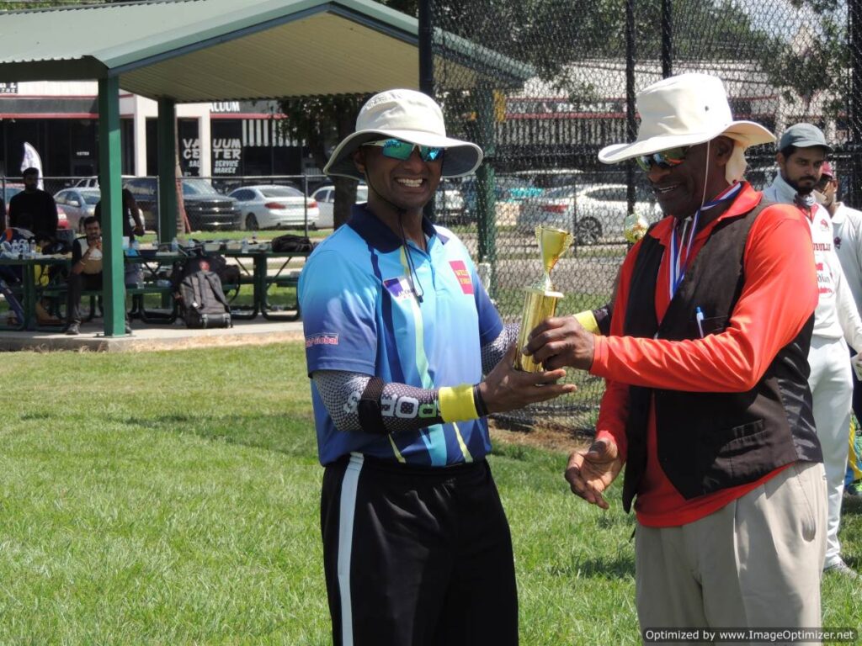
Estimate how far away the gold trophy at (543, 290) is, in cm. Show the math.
Edge pixels: (556, 227), (529, 372)
Real span ≈ 35.6 cm
Span in pixels = √((556 − 529)² + (372 − 227)²) = 147 px
Focal length ≈ 1290 px
Distance = focal length × real span ÷ span in pixels = 1290 × 35.6 ÷ 147 = 312.4 cm
